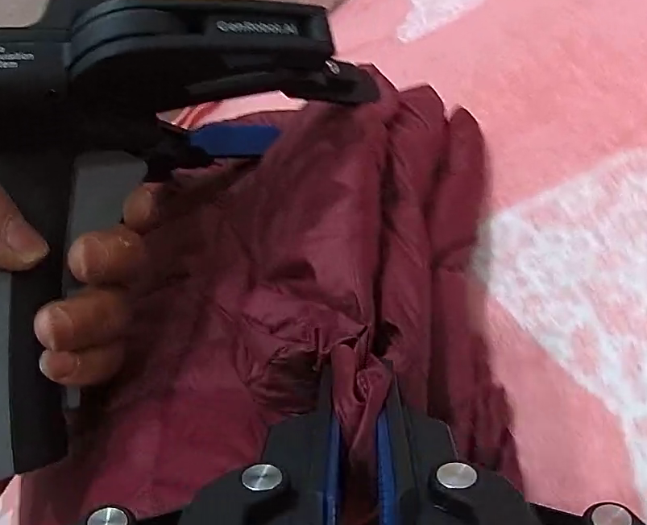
Query: Of pixel <347, 30> and pixel <47, 14>, which has the smaller depth?
Result: Pixel <47, 14>.
Query: is the camera less than 10 centimeters away from pixel <495, 239>
Return a boolean.
Result: False
Query: So how far away from us is pixel <578, 140> in this picture?
Result: 22.0 centimeters.
Query: Depth of pixel <490, 356> from the viewer?
Result: 18.1 centimeters.
Query: Compared with pixel <418, 78>, is pixel <314, 472> closer to the camera? Return a boolean.
Result: True
